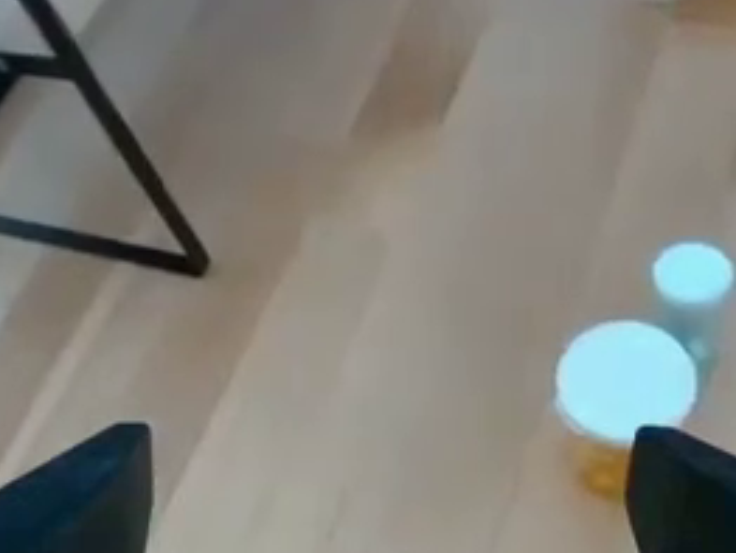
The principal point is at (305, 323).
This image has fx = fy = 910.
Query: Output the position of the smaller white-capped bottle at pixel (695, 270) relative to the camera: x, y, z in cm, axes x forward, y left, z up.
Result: (32.3, -13.9, 1.8)
